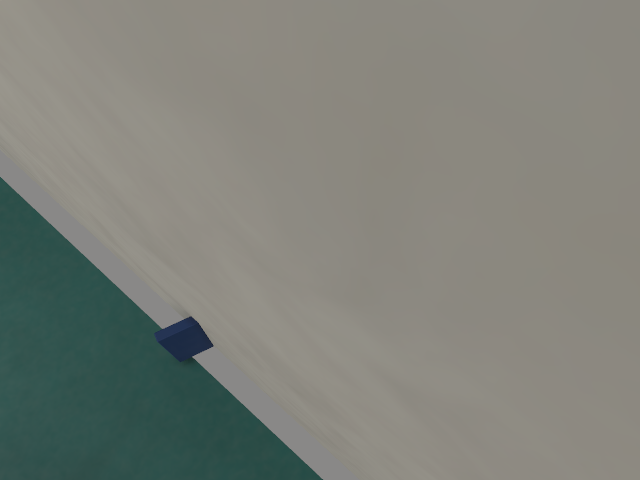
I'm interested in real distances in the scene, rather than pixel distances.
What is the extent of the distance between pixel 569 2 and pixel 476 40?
0.033 meters

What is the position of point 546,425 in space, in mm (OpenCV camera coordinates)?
(162, 133, 353)

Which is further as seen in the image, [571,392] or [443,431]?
[443,431]

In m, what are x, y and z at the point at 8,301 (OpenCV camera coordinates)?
(-1.475, 0.291, 2.329)

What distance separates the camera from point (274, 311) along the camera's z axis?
72.8 cm

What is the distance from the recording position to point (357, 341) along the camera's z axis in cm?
53.5

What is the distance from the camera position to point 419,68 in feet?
0.624

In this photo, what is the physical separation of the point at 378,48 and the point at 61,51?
440mm

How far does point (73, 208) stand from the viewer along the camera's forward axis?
206.1 cm

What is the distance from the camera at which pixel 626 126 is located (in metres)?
0.150

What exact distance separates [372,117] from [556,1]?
104mm

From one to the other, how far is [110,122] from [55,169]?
97.4 centimetres

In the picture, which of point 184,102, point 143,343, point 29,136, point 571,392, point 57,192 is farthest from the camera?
point 143,343

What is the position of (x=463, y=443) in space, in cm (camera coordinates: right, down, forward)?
(15.8, 22.4, 54.0)

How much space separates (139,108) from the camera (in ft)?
1.529

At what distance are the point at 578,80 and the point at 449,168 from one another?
76 millimetres

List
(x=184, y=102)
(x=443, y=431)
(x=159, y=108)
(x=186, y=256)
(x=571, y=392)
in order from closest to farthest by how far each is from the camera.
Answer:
(x=571, y=392)
(x=184, y=102)
(x=159, y=108)
(x=443, y=431)
(x=186, y=256)

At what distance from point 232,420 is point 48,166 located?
1.301 meters

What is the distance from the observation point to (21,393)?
7.108ft

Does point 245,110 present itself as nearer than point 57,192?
Yes

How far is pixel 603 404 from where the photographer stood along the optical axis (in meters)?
0.278

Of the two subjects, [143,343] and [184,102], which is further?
[143,343]

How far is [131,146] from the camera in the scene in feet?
1.954
